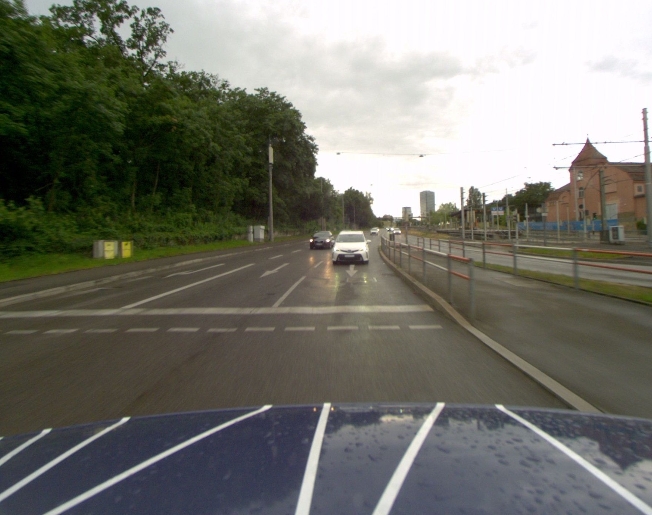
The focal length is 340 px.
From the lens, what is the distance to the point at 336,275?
12924 mm

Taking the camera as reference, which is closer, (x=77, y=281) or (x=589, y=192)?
(x=77, y=281)

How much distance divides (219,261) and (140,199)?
13481mm

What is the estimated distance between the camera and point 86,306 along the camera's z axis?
27.8 ft

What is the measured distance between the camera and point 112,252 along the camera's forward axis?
16.8m

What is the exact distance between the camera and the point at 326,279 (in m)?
12.1

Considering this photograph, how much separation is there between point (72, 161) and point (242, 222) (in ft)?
64.2

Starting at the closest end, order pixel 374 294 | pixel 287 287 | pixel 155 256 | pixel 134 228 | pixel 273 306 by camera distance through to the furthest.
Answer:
pixel 273 306 → pixel 374 294 → pixel 287 287 → pixel 155 256 → pixel 134 228

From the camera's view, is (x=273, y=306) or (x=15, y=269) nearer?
(x=273, y=306)

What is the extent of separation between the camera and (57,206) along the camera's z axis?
61.4 feet

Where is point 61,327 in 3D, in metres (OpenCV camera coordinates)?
(-5.15, 1.34, 6.65)

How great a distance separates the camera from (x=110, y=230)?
1867cm

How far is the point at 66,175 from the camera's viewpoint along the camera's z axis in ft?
61.8

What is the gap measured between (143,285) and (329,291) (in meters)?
6.49

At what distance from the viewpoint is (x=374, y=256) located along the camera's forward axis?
73.6ft

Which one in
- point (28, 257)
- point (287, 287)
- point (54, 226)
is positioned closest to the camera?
point (287, 287)

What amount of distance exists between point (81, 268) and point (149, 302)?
7398mm

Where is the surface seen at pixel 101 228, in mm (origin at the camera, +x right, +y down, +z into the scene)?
(-12021, -1556, 17867)

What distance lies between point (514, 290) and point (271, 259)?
14.1 meters

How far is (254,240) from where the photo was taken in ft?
116

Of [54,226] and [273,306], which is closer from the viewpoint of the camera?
[273,306]

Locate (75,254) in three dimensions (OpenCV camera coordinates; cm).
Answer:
(-1215, -20, 1630)

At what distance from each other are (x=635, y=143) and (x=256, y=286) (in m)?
26.5
